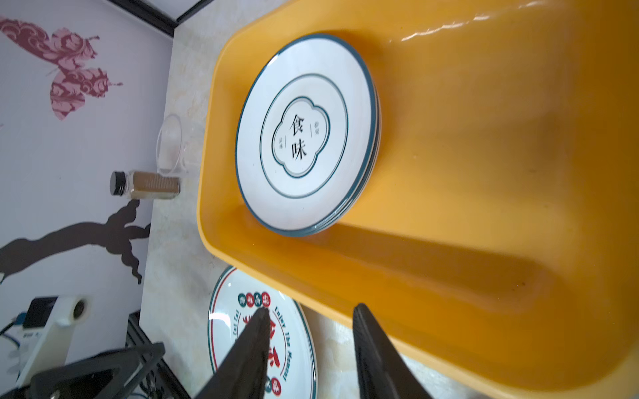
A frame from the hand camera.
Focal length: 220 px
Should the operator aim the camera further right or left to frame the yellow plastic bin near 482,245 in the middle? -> Right
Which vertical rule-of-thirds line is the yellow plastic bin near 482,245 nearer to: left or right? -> Right
